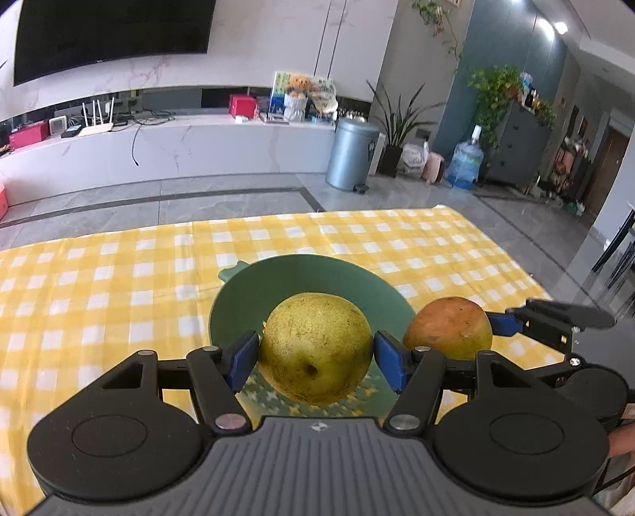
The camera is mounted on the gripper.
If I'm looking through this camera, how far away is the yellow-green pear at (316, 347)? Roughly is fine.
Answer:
13 cm
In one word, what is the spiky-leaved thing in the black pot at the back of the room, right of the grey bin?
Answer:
Plant
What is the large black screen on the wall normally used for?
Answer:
Watching TV
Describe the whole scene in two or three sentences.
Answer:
A black gripper with blue-tipped fingers is reaching around a yellow-green fruit in a green bowl on a yellow and white checked tablecloth. Another, browner fruit is just to the right. Behind the table is a bright room with a grey tiled floor, a wall-mounted TV, a long white ledge, a bin and some plants.
